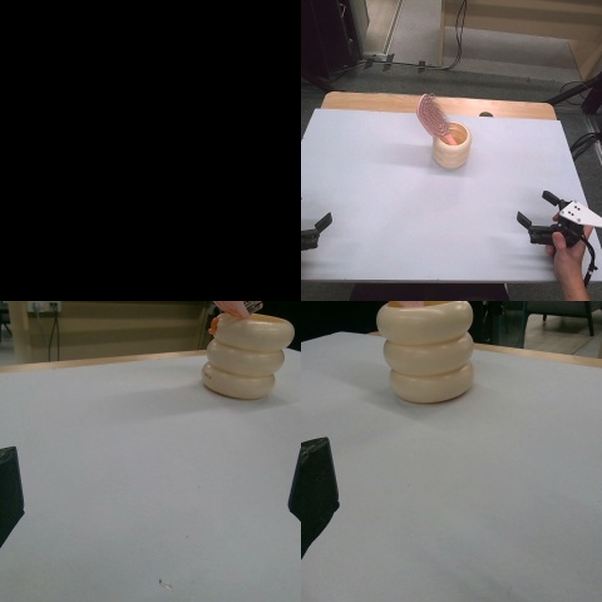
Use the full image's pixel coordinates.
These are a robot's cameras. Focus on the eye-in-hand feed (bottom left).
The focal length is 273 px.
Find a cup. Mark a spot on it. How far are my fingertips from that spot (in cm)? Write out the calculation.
Where the fingertips would meet: pixel (149, 469), depth ~ 11.4 cm
Cup: pixel (247, 356), depth ~ 34.5 cm
Ahead = object depth - fingertip depth = 34.5 - 11.4 = 23.1 cm
Right of the fingertips ~ 14.5 cm
Down from the fingertips ~ -12.8 cm
Distance = sqrt(ahead**2 + right**2 + down**2) = sqrt(23.1**2 + 14.5**2 + (-12.8)**2) = 30.1 cm
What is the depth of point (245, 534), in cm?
18.2
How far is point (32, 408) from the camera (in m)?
0.313
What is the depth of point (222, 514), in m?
0.197
